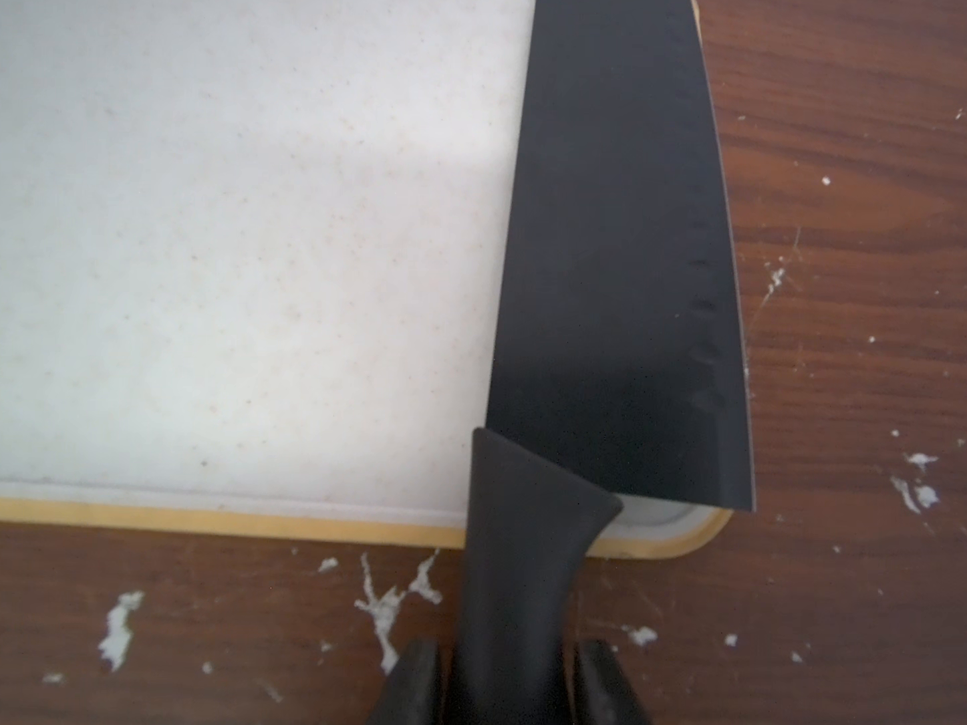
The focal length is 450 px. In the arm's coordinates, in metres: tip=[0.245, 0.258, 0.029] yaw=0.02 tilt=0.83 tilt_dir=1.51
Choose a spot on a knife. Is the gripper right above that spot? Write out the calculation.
Knife: pixel (616, 271)
Where the gripper would land: (489, 650)
Gap right in the image ≈ 0.037 m
Gap up in the image ≈ 0.091 m
Image right, in the arm's axes = (cos(yaw), sin(yaw)) = (cos(0.02), sin(0.02)) = (1.000, 0.020)
Image up, in the arm's axes = (-sin(yaw), cos(yaw)) = (-0.020, 1.000)
Move = gap right × image right + gap up × image up = 0.037 × (1.000, 0.020) + 0.091 × (-0.020, 1.000) = (0.035, 0.092) m
Target = tip + move = (0.245, 0.258) + (0.035, 0.092) = (0.280, 0.350) m
Distance to move = √(0.035² + 0.092²) = 0.098 m
Lined up (within 0.02 m)? 0.098 ≥ 0.02, so no
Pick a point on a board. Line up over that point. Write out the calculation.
Board: pixel (177, 234)
Where the gripper would land: (489, 650)
Gap right in the image ≈ -0.088 m
Gap up in the image ≈ 0.097 m
Image right, in the arm's axes = (cos(yaw), sin(yaw)) = (cos(0.02), sin(0.02)) = (1.000, 0.020)
Image up, in the arm's axes = (-sin(yaw), cos(yaw)) = (-0.020, 1.000)
Move = gap right × image right + gap up × image up = -0.088 × (1.000, 0.020) + 0.097 × (-0.020, 1.000) = (-0.090, 0.095) m
Target = tip + move = (0.245, 0.258) + (-0.090, 0.095) = (0.155, 0.353) m
Distance to move = √((-0.090)² + 0.095²) = 0.131 m
Lined up before moving (within 0.02 m)? 0.131 ≥ 0.02, so no
